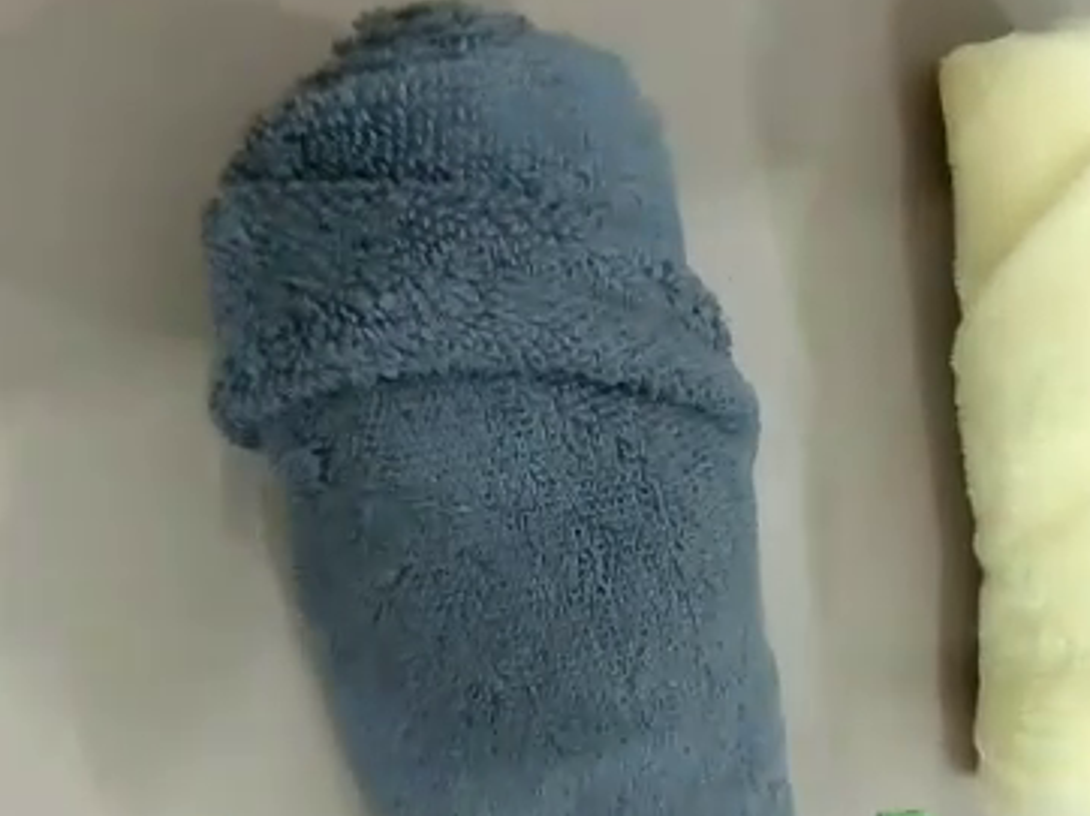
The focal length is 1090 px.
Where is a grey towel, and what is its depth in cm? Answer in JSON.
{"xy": [480, 377], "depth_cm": 13.5}
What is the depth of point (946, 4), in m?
0.244
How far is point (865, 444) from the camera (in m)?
0.261
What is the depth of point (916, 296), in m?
0.259
